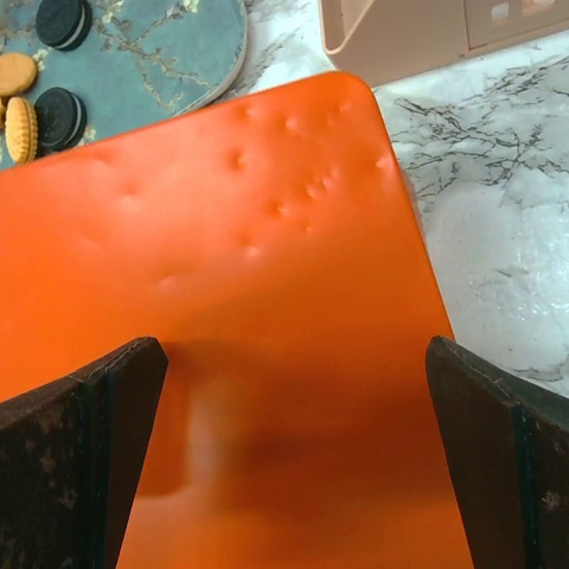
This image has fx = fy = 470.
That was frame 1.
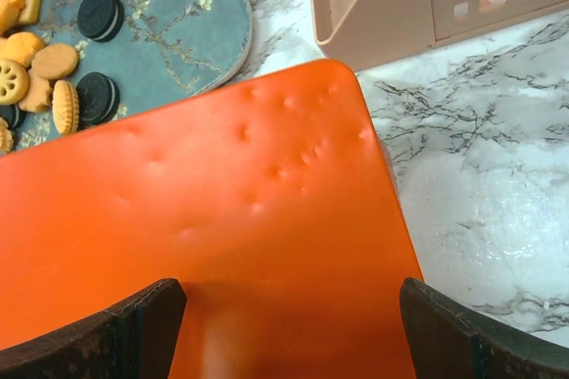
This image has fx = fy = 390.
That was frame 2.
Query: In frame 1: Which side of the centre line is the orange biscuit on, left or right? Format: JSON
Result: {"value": "left"}
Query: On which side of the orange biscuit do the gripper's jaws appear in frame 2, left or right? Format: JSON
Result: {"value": "right"}
